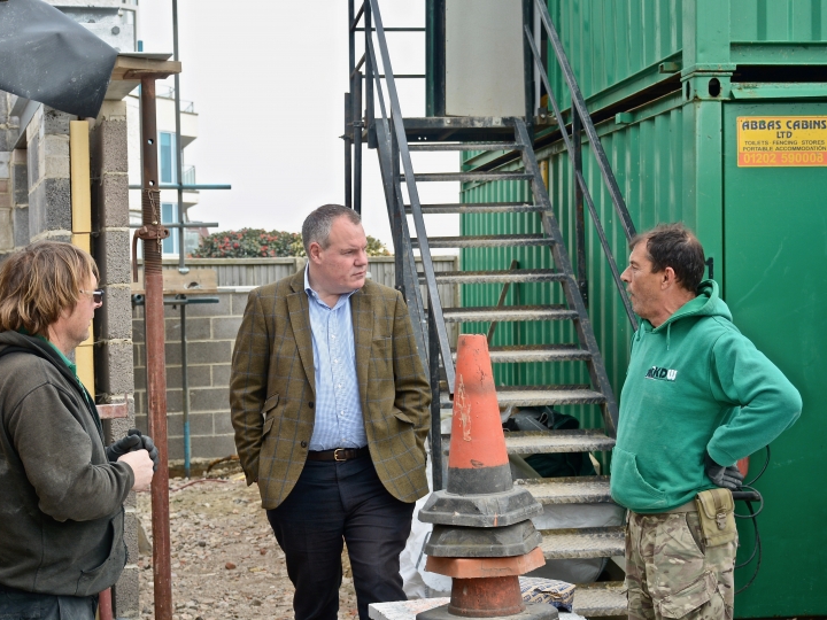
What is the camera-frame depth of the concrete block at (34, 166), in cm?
539.8
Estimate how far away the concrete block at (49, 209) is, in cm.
481.2
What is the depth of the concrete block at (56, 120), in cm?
483.6
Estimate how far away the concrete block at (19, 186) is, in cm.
591.4
